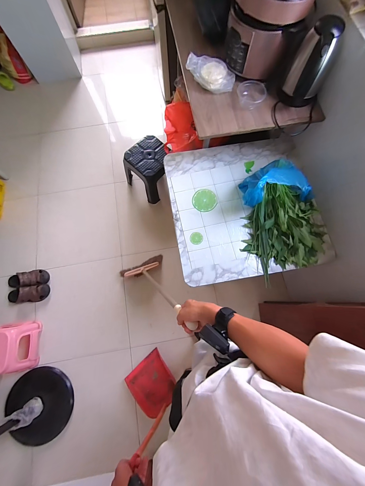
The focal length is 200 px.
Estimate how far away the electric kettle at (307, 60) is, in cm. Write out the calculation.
Opposite edges: (337, 15), (289, 106)
Physical size ≈ 36.5 cm
Apparent size = sqrt((337 - 289)^2 + (106 - 15)^2) = 103 px
Depth = focal length * physical size / apparent size = 200 * 36.5 / 103 = 70.9 cm
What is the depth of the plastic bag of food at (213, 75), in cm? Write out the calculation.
Opposite edges: (185, 65), (234, 81)
Physical size ≈ 21.0 cm
Apparent size = sqrt((234 - 185)^2 + (81 - 65)^2) = 52 px
Depth = focal length * physical size / apparent size = 200 * 21.0 / 52 = 80.8 cm
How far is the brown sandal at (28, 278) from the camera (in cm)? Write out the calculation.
Opposite edges: (8, 281), (50, 275)
Physical size ≈ 28.3 cm
Apparent size = sqrt((50 - 8)^2 + (281 - 275)^2) = 42 px
Depth = focal length * physical size / apparent size = 200 * 28.3 / 42 = 134.8 cm
